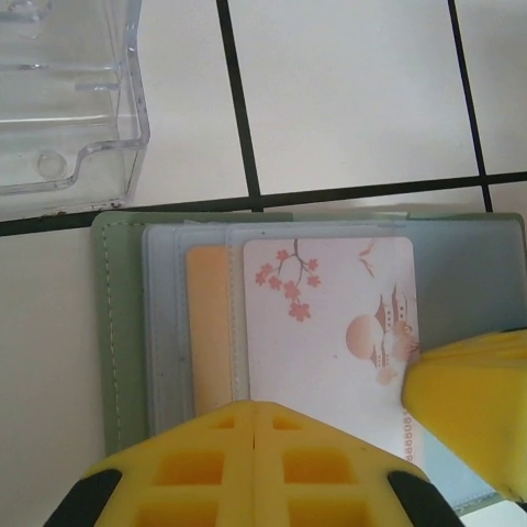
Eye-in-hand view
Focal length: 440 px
<question>Moving rightward in the image from the orange card near (208, 331), is the gripper heading toward or away from the white blossom-print card near (327, 318)?
A) away from B) toward</question>
<answer>B</answer>
<question>In a horizontally flipped copy of this photo, is the white blossom-print card near (327, 318) to the left or right of the orange card near (208, 331)?
A) right B) left</question>
<answer>B</answer>
